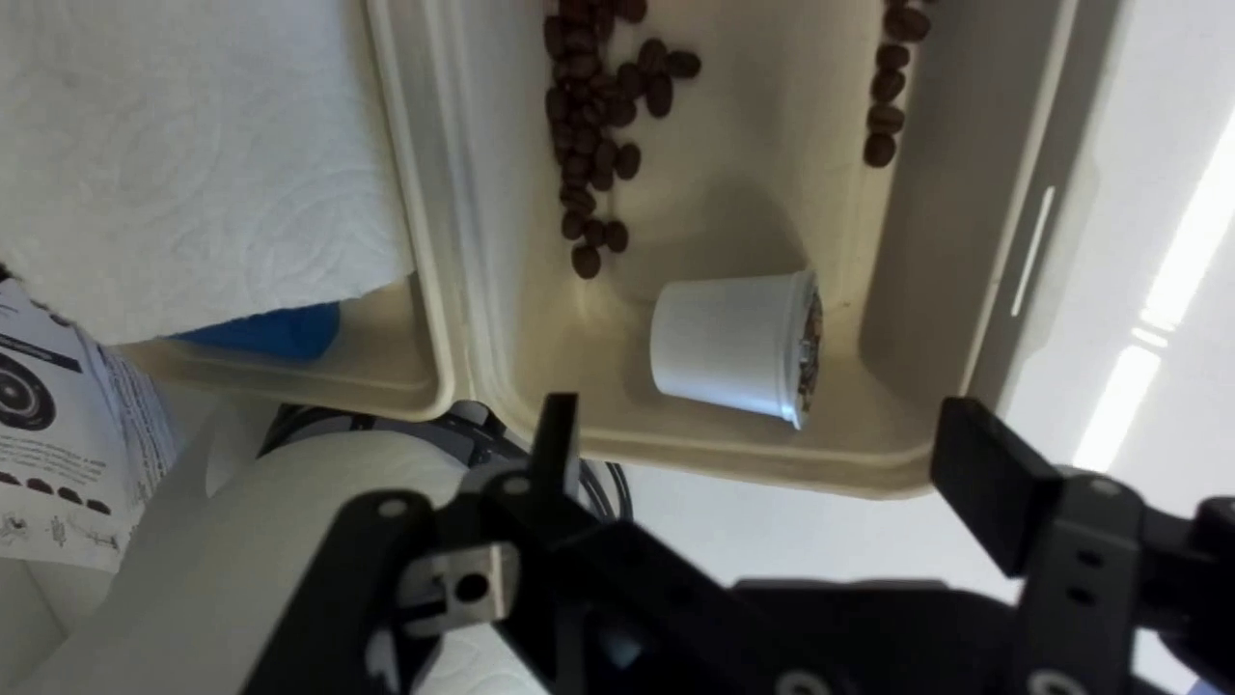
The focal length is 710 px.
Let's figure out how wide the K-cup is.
Around 2.0 inches.
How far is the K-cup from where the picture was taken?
Around 8.1 inches.
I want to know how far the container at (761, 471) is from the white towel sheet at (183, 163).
Around 7.0 inches.
